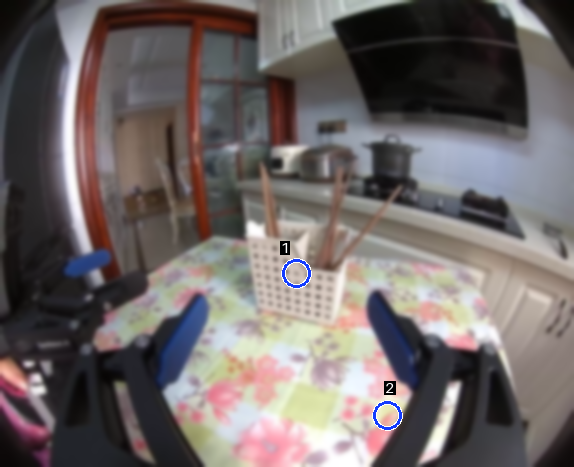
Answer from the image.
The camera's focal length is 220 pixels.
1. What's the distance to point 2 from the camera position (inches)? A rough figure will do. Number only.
7
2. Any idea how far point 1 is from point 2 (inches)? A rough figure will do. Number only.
9
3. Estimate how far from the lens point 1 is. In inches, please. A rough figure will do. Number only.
13
